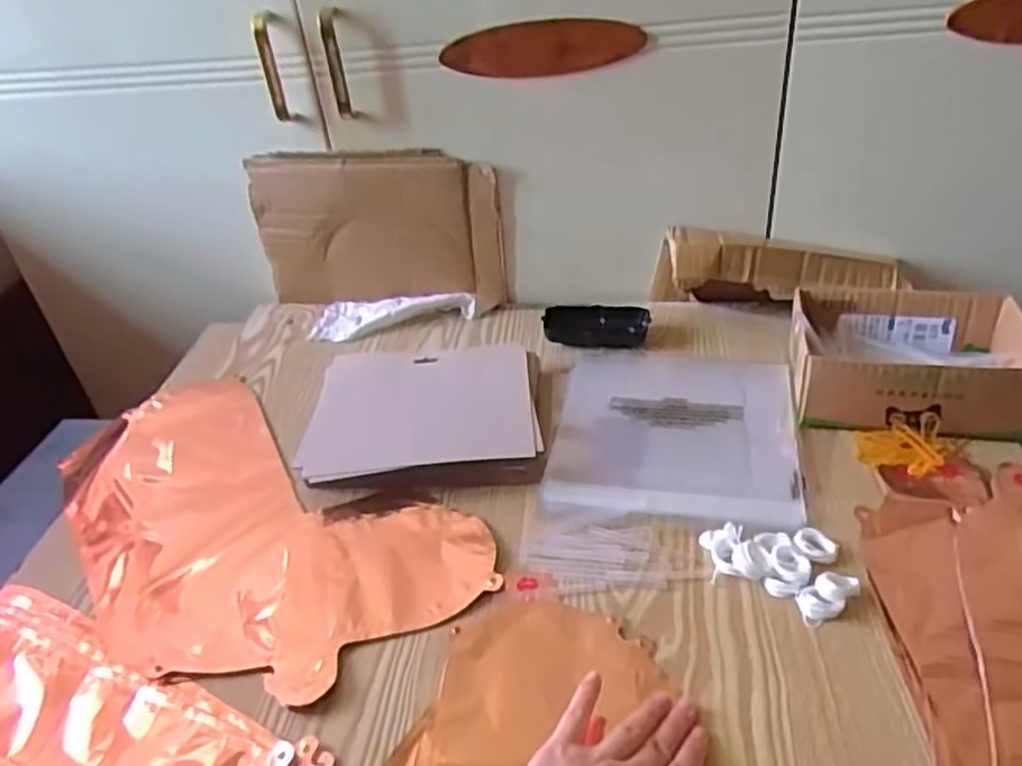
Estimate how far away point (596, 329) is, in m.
0.769
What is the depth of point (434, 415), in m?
0.657
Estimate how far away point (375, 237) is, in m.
0.815
